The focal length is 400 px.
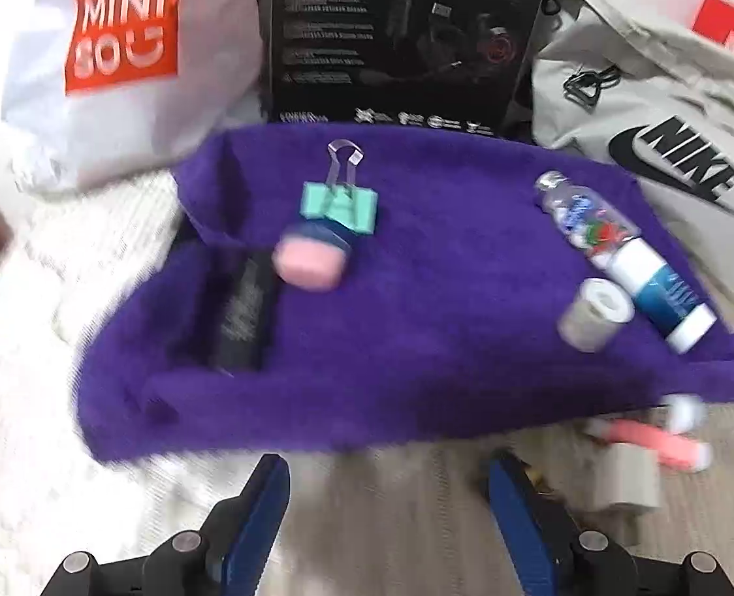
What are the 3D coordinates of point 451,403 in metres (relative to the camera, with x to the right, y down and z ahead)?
(0.031, 0.038, 0.140)

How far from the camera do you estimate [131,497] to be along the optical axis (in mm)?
132

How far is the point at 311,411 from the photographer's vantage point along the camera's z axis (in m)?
0.137

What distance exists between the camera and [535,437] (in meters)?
0.163

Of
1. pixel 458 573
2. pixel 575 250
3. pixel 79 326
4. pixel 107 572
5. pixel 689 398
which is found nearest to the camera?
pixel 107 572

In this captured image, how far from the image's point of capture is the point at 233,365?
0.527 ft

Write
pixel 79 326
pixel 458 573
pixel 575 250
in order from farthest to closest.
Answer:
pixel 575 250 → pixel 79 326 → pixel 458 573

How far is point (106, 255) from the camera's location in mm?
225

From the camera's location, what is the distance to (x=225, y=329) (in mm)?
172

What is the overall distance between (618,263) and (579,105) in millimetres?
168

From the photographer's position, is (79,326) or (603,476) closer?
(603,476)

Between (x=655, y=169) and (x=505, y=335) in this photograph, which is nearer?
(x=505, y=335)

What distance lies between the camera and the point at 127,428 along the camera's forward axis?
13.1 centimetres

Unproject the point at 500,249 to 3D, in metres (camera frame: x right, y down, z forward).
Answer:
(0.082, -0.032, 0.240)

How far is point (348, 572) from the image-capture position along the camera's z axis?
12.2cm

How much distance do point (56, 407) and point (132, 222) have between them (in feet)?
0.465

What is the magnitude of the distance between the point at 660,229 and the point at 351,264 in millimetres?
233

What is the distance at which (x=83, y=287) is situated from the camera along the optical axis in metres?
0.206

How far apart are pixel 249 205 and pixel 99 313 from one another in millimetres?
114

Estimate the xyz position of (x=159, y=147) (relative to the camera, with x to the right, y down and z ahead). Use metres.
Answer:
(-0.158, -0.120, 0.263)

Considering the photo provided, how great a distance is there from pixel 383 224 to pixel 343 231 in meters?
0.043

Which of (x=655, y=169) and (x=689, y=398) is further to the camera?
(x=655, y=169)

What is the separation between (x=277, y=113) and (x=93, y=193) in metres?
0.169
